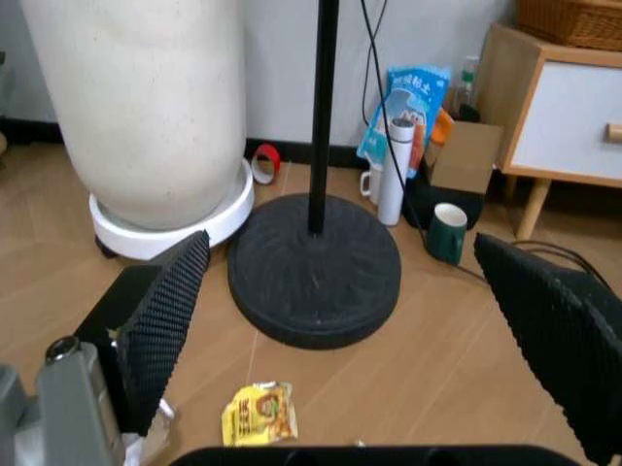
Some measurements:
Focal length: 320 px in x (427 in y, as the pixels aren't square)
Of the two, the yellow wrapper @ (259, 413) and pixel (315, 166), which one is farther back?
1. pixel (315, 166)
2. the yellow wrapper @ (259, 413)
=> 1
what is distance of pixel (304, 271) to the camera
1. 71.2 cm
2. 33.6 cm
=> 1
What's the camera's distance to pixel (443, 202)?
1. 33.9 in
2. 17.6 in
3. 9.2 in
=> 1
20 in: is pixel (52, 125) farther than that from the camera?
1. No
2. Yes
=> 2
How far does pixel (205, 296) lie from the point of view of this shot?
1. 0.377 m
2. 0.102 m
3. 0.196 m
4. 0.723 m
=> 4
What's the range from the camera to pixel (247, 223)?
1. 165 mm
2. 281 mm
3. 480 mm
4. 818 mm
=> 4
